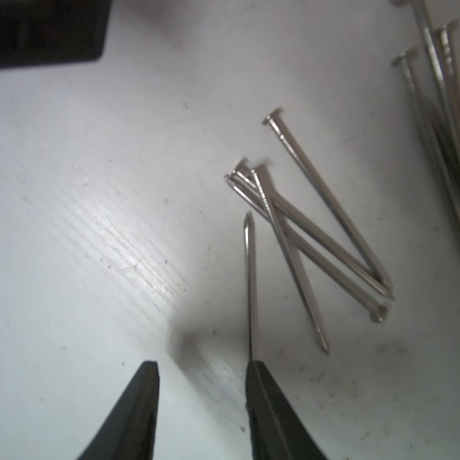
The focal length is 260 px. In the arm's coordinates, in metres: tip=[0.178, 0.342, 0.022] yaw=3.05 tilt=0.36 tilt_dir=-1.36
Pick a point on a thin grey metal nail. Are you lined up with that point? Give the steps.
Thin grey metal nail: at (272, 120)
Going straight down, the gripper lands at: (205, 354)
Offset right in the image: about 0.024 m
Offset up in the image: about 0.086 m
Image right, in the arm's axes = (cos(yaw), sin(yaw)) = (cos(3.05), sin(3.05)) = (-0.996, 0.091)
Image up, in the arm's axes = (-sin(yaw), cos(yaw)) = (-0.091, -0.996)
Move = offset right * image right + offset up * image up = 0.024 * (-0.996, 0.091) + 0.086 * (-0.091, -0.996) = (-0.032, -0.083) m
Target = tip + move = (0.178, 0.342) + (-0.032, -0.083) = (0.146, 0.259) m
Length of the move = sqrt((-0.032)^2 + (-0.083)^2) = 0.089 m
Lined up (within 0.02 m)? 0.089 >= 0.02, so no
